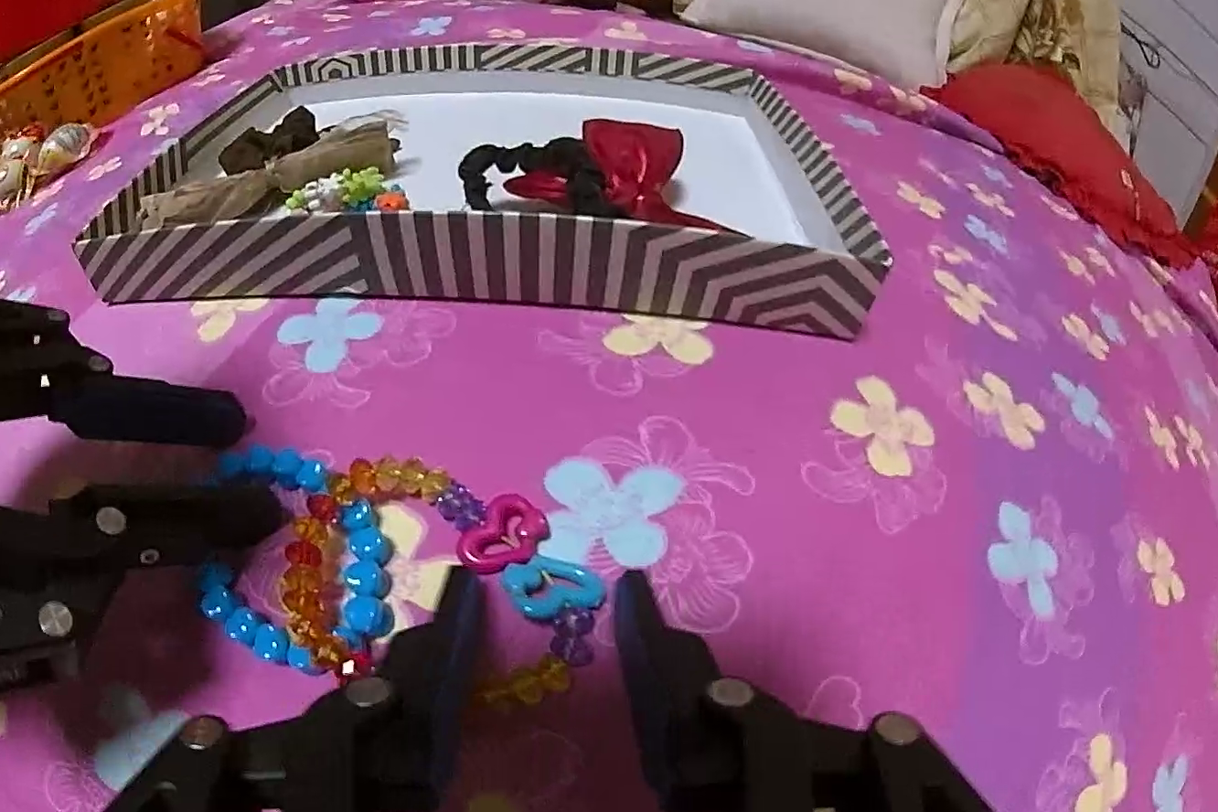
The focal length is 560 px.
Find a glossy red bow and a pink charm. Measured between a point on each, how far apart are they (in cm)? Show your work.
Glossy red bow: pixel (638, 157), depth ≈ 20.8 cm
Pink charm: pixel (511, 528), depth ≈ 13.7 cm
Difference in the image plane ≈ 14.7 cm
Depth difference = 20.8 - 13.7 = 7.1 cm
Total distance = √(difference in the image plane² + depth difference²) = √(14.7² + 7.1²) = 16.3 cm
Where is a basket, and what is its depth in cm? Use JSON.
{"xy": [145, 50], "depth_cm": 39.1}
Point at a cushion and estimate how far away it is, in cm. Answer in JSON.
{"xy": [867, 21], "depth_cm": 52.9}
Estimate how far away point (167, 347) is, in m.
0.181
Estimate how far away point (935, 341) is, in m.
0.187
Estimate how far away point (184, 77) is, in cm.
46.2
